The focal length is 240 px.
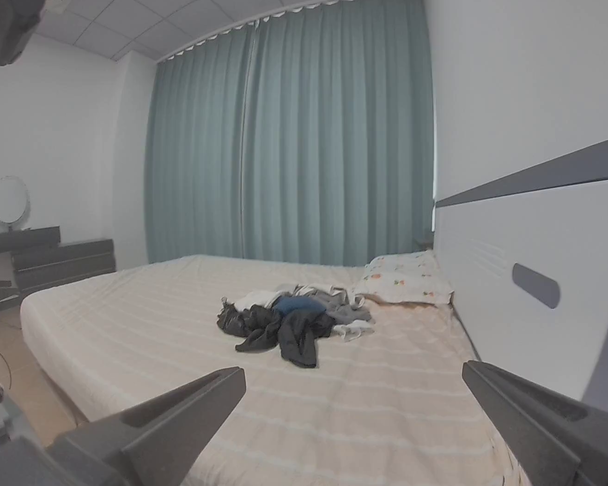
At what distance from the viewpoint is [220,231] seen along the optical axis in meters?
2.44

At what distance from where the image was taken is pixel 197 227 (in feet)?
8.42

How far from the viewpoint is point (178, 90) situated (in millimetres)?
2526

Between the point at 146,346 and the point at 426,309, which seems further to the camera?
the point at 426,309

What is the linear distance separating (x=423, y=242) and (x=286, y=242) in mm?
1182

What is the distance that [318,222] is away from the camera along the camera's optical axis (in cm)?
202.6

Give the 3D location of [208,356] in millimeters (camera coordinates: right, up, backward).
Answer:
(-269, -303, -604)

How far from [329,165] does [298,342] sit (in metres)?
1.61

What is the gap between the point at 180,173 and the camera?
2593mm

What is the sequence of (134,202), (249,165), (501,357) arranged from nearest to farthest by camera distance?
(501,357) → (249,165) → (134,202)

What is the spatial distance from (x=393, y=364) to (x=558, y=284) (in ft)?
1.39

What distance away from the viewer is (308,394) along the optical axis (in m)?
0.45

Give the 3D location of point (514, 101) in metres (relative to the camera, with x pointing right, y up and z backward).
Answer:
(0.404, 0.293, -0.319)

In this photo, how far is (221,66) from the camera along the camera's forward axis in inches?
88.87

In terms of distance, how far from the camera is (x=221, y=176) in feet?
7.74

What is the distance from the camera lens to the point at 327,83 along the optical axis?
6.093ft

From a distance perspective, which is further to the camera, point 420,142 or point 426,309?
point 420,142

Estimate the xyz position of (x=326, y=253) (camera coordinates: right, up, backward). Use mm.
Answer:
(189, -91, -2034)

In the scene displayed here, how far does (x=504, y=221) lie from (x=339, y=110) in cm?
181.3

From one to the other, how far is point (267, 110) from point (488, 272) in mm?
2242

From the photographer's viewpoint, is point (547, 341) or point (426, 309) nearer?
point (547, 341)

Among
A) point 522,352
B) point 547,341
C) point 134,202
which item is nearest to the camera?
point 547,341

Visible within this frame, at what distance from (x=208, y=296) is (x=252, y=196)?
4.429ft
